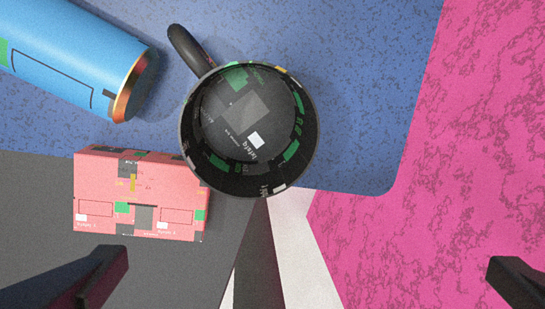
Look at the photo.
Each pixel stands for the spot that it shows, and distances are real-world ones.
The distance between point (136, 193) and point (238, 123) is 8 cm.
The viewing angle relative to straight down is 16 deg.
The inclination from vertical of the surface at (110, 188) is 90 deg.
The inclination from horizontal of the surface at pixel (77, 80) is 15 deg.
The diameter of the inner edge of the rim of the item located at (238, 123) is 7 cm.
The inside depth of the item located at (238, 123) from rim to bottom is 7 cm.
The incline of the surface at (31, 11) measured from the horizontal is 34 deg.
